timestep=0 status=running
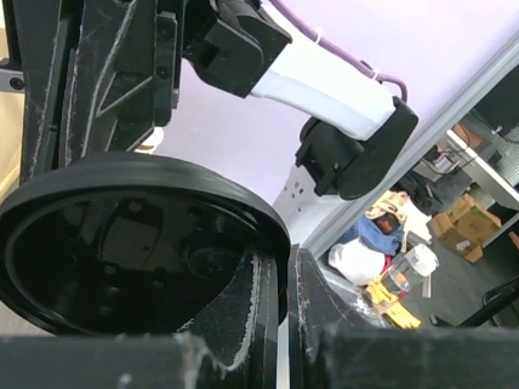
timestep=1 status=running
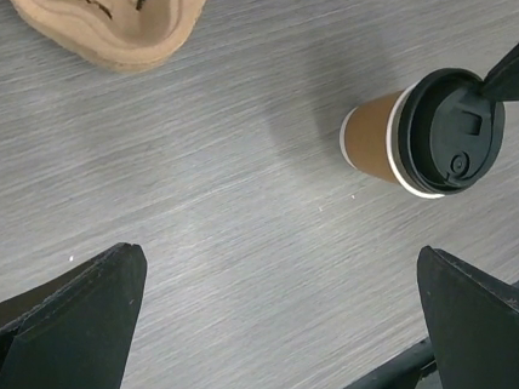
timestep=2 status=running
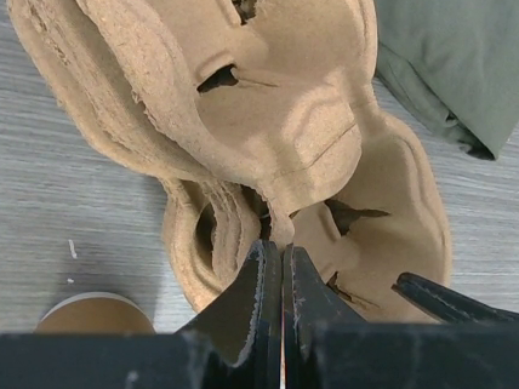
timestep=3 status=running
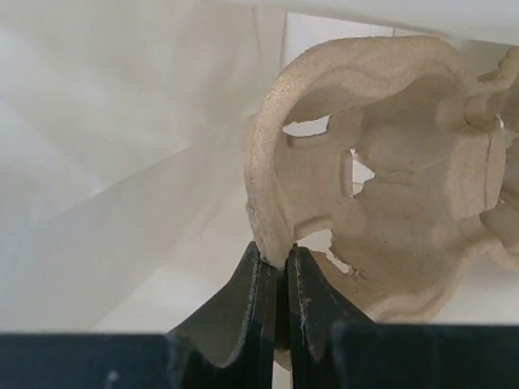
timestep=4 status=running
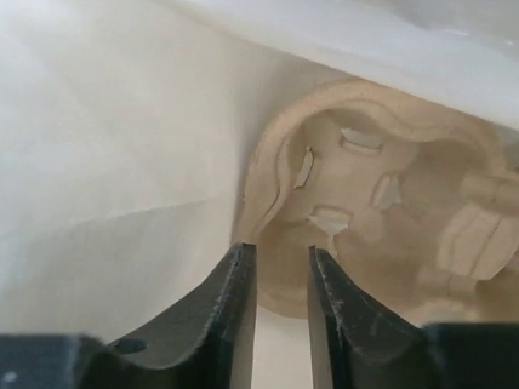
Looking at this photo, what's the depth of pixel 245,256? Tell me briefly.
Looks like 131 mm.
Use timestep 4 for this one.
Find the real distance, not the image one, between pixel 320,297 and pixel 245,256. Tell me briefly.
My estimate is 33 mm.
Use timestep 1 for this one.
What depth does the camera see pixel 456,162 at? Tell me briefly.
I'd estimate 315 mm.
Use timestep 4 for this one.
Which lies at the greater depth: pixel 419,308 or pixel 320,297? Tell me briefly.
Pixel 419,308, I'd say.
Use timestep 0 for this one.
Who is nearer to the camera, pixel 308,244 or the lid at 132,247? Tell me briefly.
That's the lid at 132,247.
